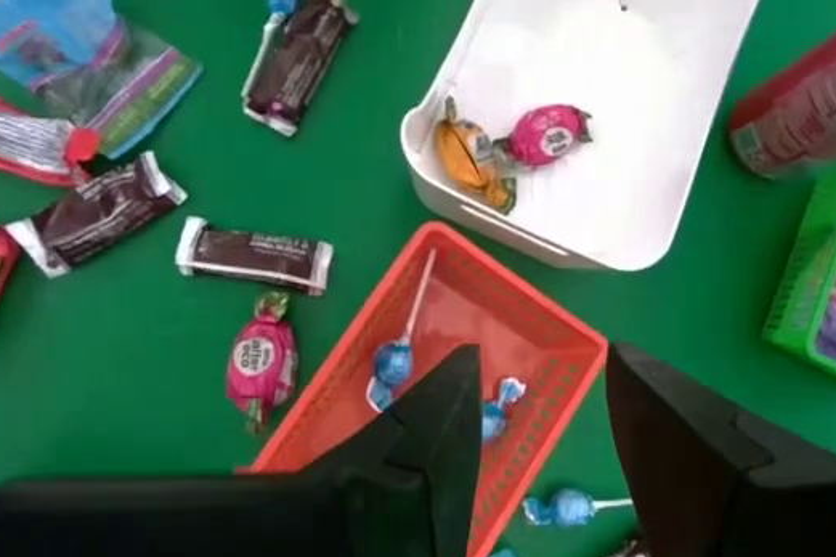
<question>If the pink sweet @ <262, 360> had to be moved to sit on the centre marker, should it go right or left?</question>
<answer>right</answer>
<question>If this photo were rotated 90 degrees clockwise, would the pink sweet end up nearer the bottom or top?</question>
<answer>top</answer>
<question>Suppose the white tray @ <629, 61> gets nudged to the left in the picture; would it end up more centred?</question>
<answer>yes</answer>
